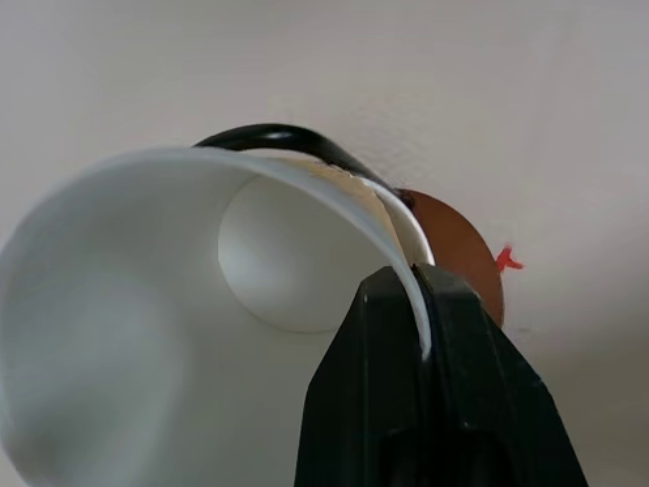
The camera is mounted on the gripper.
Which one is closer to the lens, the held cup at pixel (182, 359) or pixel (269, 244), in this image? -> the held cup at pixel (182, 359)
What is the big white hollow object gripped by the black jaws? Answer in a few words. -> a white cup
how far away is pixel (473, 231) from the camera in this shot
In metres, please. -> 0.232 meters
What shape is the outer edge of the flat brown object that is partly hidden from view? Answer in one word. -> Round
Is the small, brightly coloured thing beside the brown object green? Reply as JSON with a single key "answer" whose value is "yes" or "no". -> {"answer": "no"}
